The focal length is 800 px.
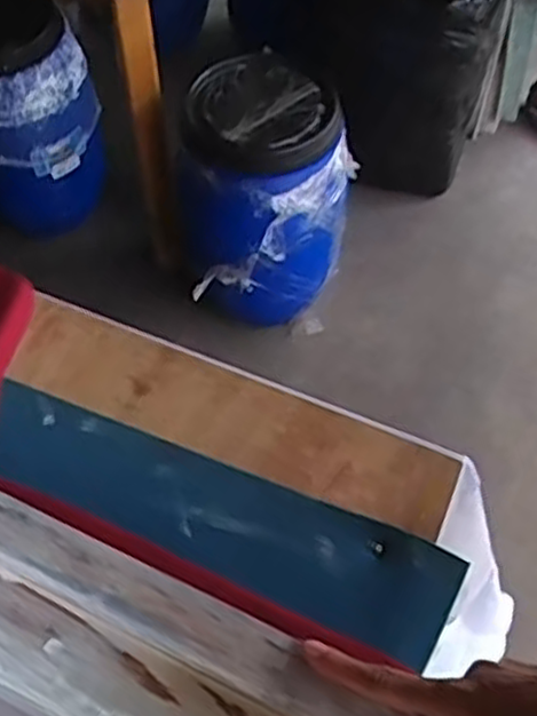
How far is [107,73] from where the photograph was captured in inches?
65.37

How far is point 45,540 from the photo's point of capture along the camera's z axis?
0.521 metres

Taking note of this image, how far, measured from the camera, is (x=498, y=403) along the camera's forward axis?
68.14 inches

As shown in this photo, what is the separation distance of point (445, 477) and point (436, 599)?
92 millimetres

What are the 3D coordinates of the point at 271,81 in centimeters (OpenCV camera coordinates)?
(0.5, -49.6, 140.9)

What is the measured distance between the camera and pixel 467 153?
208.2cm

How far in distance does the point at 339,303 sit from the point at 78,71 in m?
0.736

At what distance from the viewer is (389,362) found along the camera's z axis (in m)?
1.758

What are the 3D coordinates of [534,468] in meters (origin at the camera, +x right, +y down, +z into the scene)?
(0.538, 0.224, 1.664)

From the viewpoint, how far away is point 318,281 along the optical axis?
5.324ft

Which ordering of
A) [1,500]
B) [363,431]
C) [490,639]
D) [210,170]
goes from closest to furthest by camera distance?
[1,500], [363,431], [490,639], [210,170]

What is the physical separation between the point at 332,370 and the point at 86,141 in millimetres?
730

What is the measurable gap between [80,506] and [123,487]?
32mm

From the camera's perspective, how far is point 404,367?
175.8 cm

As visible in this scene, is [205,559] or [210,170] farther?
[210,170]

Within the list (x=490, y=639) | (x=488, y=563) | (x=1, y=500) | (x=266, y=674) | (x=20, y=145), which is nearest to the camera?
(x=266, y=674)

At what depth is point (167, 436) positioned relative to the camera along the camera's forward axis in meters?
0.607

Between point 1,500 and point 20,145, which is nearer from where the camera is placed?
point 1,500

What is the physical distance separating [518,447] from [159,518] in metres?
1.272

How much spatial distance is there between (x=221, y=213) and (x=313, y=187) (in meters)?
0.169

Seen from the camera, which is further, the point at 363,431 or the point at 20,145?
the point at 20,145

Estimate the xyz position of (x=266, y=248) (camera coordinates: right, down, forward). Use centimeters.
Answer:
(-0.6, -19.6, 141.8)

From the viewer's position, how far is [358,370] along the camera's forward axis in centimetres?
174.9
